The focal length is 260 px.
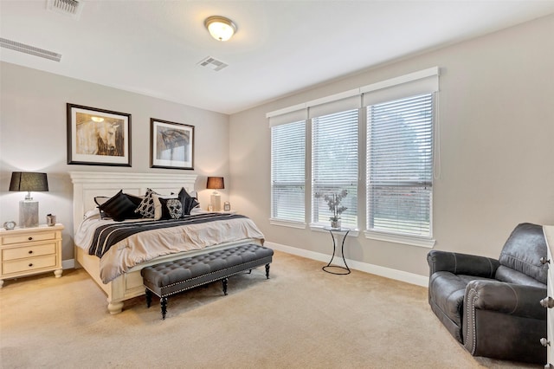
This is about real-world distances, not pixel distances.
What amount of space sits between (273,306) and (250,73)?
122 inches

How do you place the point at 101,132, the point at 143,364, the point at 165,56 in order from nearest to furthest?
the point at 143,364 < the point at 165,56 < the point at 101,132

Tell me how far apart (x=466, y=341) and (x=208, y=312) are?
7.16ft

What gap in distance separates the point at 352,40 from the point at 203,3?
5.33 ft

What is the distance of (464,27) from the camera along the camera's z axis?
267 centimetres

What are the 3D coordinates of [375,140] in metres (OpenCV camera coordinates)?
(1.39, -0.62, 3.63)

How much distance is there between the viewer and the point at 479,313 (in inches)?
70.8

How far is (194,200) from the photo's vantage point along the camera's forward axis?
4.51 m

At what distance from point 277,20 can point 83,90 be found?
3.38 metres

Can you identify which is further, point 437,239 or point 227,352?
point 437,239

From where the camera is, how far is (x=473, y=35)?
2.83 m

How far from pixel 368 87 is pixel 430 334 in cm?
303

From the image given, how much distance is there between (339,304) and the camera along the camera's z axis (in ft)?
8.89

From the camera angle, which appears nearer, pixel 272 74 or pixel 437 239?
pixel 437 239

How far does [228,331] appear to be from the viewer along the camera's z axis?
7.27 ft

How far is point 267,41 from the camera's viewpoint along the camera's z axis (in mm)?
2910

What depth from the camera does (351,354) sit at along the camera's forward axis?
75.4 inches

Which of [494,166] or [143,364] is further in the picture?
[494,166]

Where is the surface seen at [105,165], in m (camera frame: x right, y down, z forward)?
(-2.84, -0.32, 4.25)

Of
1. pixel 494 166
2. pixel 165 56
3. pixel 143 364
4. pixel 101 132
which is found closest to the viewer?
pixel 143 364

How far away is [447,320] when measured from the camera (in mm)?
2117

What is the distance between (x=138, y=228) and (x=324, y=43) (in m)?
2.98

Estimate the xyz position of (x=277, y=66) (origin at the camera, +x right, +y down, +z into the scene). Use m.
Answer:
(0.01, -1.63, 3.54)
